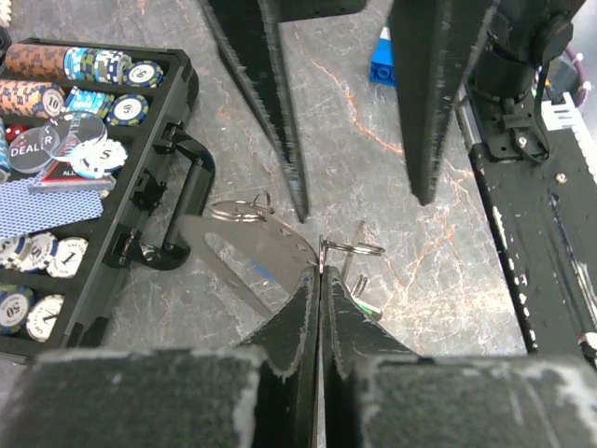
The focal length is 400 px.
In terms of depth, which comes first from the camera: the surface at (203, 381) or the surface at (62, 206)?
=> the surface at (203, 381)
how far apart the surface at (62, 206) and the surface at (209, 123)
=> around 17.7 cm
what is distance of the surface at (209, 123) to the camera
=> around 47.1 cm
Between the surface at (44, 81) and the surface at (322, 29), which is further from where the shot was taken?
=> the surface at (322, 29)
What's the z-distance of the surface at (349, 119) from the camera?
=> around 45.7 cm
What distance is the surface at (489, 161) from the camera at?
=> around 41.6 cm
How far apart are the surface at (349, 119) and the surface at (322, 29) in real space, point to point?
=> around 14.9 cm
